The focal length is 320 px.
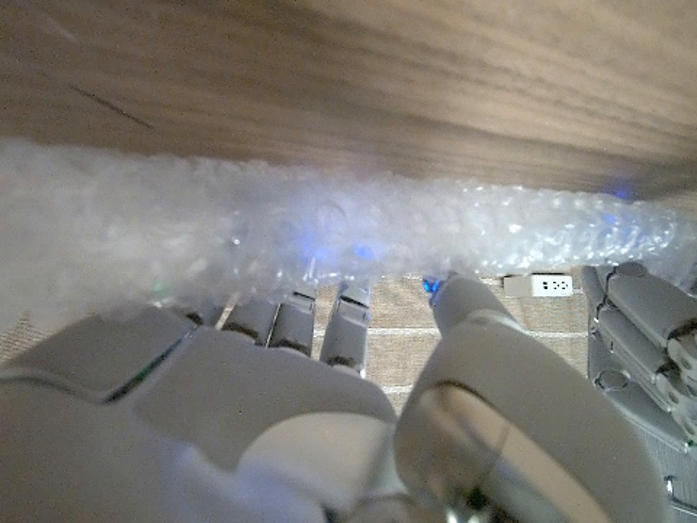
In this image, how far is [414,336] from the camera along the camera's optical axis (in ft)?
2.26

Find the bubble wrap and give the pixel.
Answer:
(282, 218)

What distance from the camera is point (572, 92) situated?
0.09m

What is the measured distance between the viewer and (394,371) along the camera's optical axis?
65.9 cm

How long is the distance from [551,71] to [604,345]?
0.20 metres

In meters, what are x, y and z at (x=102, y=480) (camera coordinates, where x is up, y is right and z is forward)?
(-0.029, -0.035, 0.041)

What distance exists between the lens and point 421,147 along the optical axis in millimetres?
103

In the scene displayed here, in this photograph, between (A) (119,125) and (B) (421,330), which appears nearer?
(A) (119,125)

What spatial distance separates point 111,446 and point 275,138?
0.07 meters

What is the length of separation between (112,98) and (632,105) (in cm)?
12.8

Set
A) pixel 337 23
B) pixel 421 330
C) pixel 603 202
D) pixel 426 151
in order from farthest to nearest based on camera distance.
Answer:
pixel 421 330, pixel 603 202, pixel 426 151, pixel 337 23

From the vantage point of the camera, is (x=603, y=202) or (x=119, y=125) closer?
(x=119, y=125)

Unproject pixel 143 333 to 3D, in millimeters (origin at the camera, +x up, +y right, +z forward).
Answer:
(-14, -43, 64)

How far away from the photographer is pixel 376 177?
112 mm

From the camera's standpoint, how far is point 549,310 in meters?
0.88

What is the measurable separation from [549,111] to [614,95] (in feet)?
0.04

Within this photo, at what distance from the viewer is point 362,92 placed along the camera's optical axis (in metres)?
0.08

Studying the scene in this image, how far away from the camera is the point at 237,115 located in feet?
0.26
